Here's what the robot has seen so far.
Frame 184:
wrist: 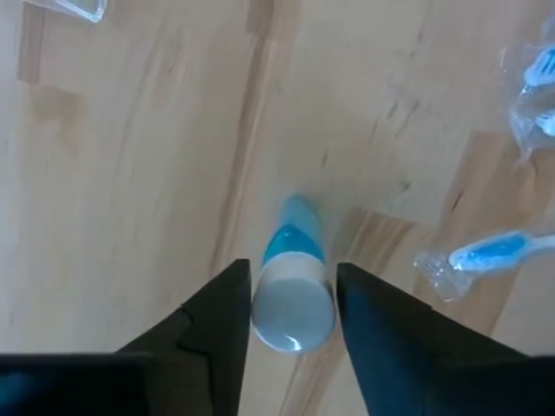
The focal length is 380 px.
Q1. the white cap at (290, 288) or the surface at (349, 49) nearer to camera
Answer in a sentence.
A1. The white cap at (290, 288) and the surface at (349, 49) differ in depth, and the closer of them is the white cap at (290, 288).

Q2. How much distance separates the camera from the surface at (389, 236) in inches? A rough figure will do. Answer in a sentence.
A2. The camera sees the surface at (389, 236) at a depth of 7 inches.

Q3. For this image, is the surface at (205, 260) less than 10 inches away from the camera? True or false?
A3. true

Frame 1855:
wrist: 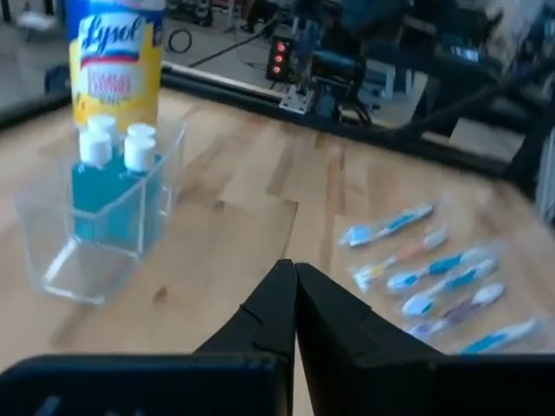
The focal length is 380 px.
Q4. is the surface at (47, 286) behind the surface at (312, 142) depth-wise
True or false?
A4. false

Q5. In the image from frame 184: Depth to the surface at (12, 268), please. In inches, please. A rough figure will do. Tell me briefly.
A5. The depth of the surface at (12, 268) is 8 inches.

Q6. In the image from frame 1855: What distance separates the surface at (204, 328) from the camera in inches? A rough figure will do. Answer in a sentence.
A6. In camera coordinates, the surface at (204, 328) has a depth of 11 inches.

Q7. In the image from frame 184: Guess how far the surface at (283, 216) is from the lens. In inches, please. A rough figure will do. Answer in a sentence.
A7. Seen from the camera, the surface at (283, 216) lies at a depth of 7 inches.

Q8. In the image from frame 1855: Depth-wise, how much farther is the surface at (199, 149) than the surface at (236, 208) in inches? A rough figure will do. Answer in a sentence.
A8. From the camera, the surface at (199, 149) is more distant than the surface at (236, 208) by 4 inches.

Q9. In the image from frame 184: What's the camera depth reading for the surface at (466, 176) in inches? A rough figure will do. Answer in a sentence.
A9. The distance between the lens and the surface at (466, 176) is 7 inches.

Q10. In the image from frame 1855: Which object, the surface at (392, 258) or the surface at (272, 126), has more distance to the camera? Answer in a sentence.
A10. Given the surface at (392, 258) and the surface at (272, 126), the farther one from the lens is the surface at (272, 126).

